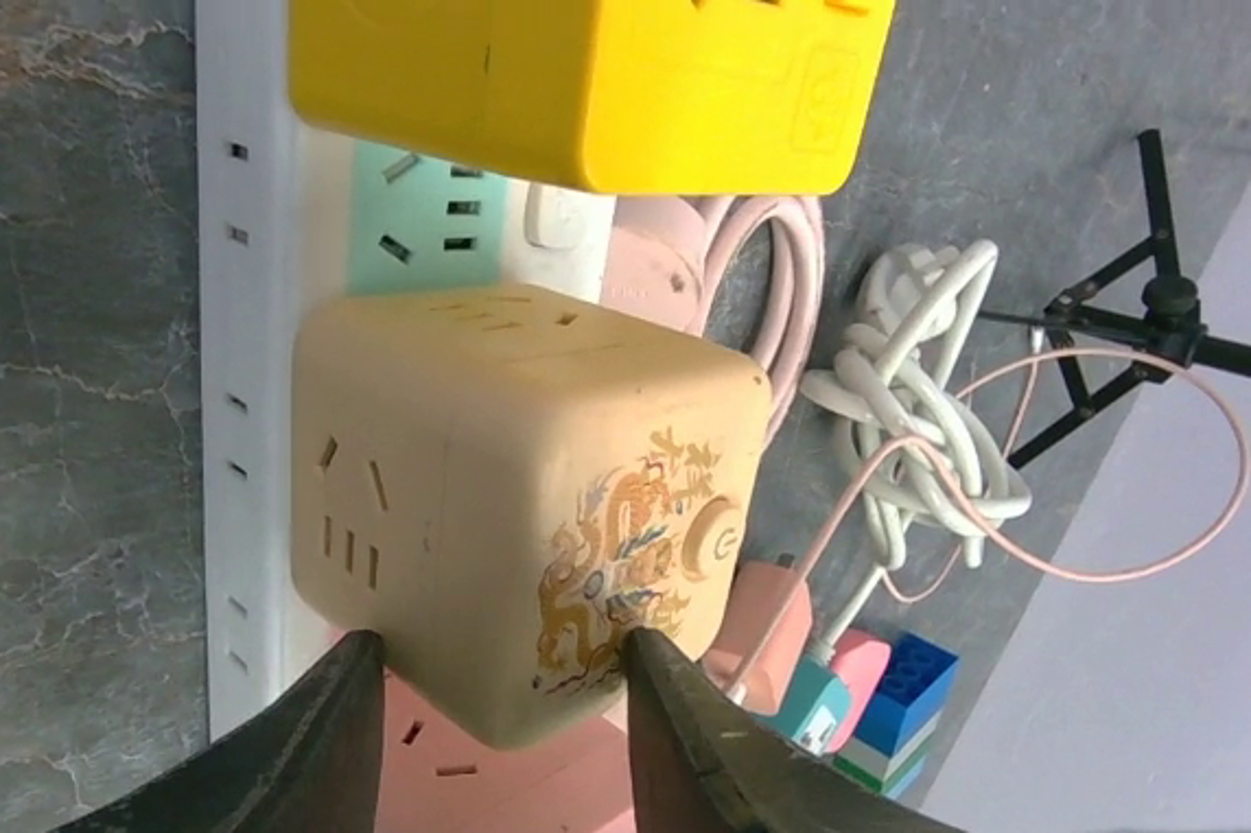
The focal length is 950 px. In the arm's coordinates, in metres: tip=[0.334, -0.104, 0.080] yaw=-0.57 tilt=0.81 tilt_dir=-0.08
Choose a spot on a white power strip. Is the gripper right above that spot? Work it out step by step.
White power strip: pixel (276, 219)
Where the gripper would land: (501, 645)
Error right in the picture ≈ -0.010 m
Error up in the picture ≈ 0.061 m
Picture right, in the arm's axes = (cos(yaw), sin(yaw)) = (cos(-0.57), sin(-0.57)) = (0.842, -0.540)
Picture up, in the arm's axes = (-sin(yaw), cos(yaw)) = (0.540, 0.842)
Move = error right · picture right + error up · picture up = -0.010 · (0.842, -0.540) + 0.061 · (0.540, 0.842) = (0.025, 0.057) m
Target = tip + move = (0.334, -0.104) + (0.025, 0.057) = (0.359, -0.047) m
Length of the move = √(0.025² + 0.057²) = 0.062 m
Lined up (within 0.02 m)? 0.062 ≥ 0.02, so no
